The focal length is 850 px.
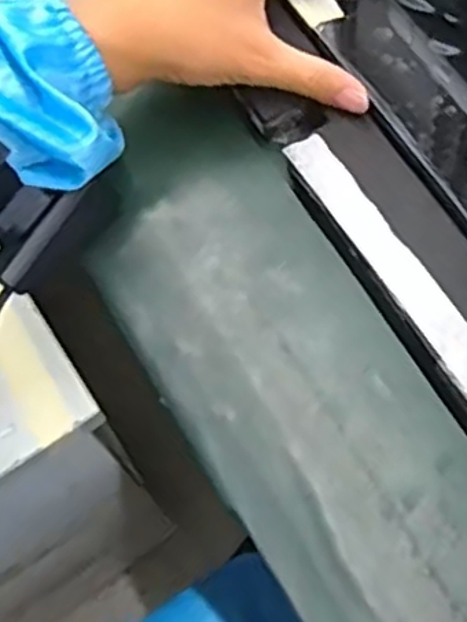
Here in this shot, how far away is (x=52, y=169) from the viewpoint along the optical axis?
410 mm

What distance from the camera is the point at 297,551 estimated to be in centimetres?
38.8

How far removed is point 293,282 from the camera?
0.439 metres

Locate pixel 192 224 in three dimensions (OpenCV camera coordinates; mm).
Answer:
(-21, -46, 454)

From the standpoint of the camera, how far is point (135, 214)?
1.497ft

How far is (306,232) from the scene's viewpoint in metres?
0.447

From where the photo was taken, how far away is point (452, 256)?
15.98 inches

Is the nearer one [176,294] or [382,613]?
[382,613]

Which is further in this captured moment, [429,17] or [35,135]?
[429,17]

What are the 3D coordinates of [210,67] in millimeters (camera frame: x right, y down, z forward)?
(-11, -121, 419)

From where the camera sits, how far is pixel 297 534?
1.280ft

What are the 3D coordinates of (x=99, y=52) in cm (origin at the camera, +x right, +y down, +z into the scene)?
(-6.3, -12.2, 40.3)

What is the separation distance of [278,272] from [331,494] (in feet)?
0.374

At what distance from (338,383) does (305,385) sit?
0.016m

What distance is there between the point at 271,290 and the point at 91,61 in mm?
142

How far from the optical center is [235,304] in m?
0.438

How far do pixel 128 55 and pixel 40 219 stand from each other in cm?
8.9

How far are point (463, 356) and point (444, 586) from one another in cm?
10.2

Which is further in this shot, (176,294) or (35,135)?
(176,294)

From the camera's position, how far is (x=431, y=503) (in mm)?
396

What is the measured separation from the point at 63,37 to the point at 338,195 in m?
0.151
